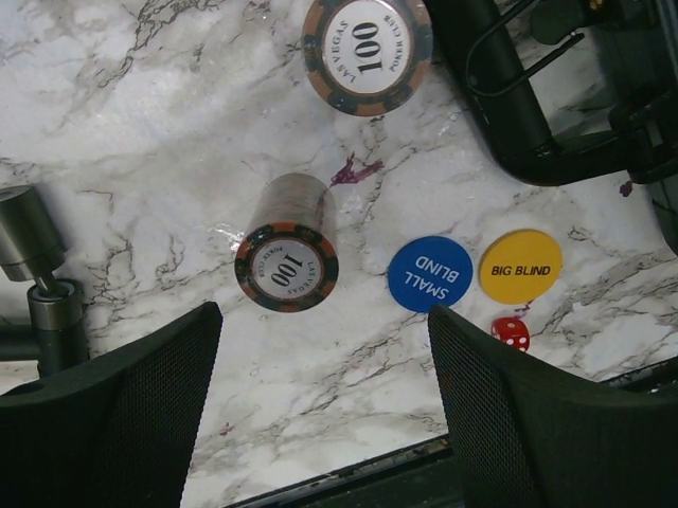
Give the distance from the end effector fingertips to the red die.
147 mm.

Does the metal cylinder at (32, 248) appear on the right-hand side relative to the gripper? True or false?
False.

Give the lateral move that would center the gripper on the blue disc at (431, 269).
Right: 57 mm.

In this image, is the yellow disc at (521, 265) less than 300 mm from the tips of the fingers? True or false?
True.

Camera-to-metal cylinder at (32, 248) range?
197 mm.

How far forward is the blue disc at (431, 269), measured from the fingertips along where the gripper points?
65 mm.

